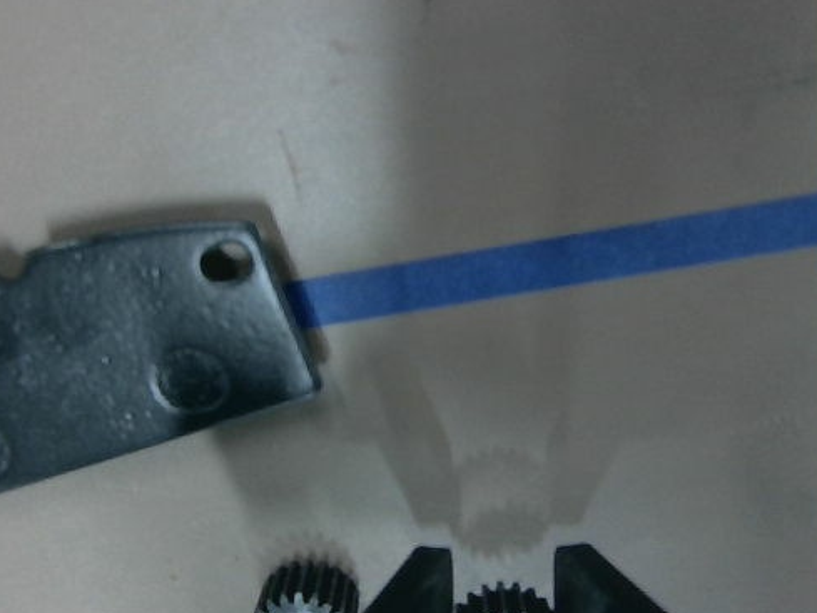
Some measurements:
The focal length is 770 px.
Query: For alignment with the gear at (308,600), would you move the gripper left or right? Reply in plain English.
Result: To line up with the gear at (308,600), the gripper must shift left.
